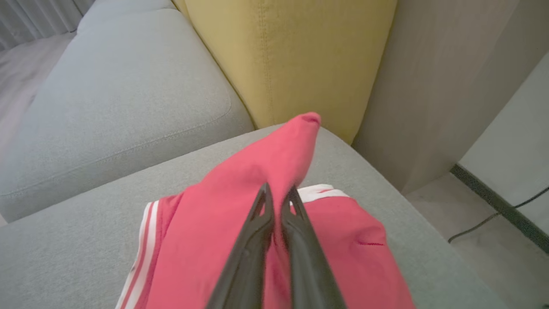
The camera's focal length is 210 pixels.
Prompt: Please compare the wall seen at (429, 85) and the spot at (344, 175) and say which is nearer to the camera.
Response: The spot at (344, 175)

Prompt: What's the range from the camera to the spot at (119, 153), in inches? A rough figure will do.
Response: Approximately 17 inches

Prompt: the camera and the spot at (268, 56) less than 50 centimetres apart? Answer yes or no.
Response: Yes

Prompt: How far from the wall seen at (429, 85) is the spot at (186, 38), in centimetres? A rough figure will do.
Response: Approximately 75 centimetres

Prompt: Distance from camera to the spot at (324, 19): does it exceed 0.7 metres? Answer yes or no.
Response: No

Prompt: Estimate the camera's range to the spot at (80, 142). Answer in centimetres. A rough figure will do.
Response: Approximately 43 centimetres

